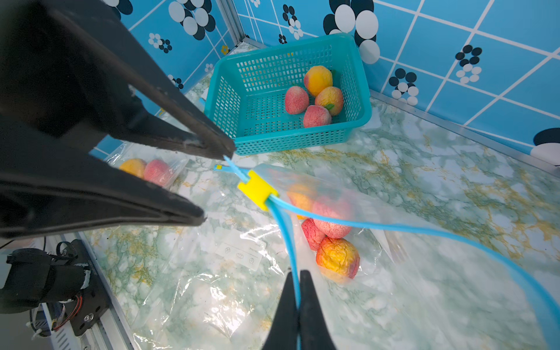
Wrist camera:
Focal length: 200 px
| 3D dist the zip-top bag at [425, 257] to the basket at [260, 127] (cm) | 45.0 |
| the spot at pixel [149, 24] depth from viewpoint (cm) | 54.0 |
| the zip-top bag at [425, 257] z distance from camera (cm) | 34.8 |
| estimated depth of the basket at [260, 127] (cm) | 53.4 |
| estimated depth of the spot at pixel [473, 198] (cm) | 37.6 |
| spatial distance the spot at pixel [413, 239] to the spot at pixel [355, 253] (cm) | 12.9 |
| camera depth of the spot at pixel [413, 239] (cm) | 36.3 |
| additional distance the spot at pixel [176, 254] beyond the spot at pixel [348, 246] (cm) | 9.8 |
